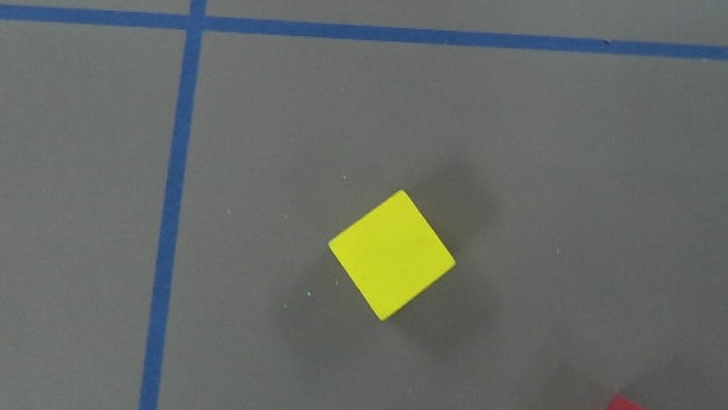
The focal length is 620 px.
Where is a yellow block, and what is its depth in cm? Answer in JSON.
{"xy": [392, 254], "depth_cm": 30.9}
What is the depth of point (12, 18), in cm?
36.6
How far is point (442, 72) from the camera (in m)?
0.383
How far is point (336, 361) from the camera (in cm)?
34.3
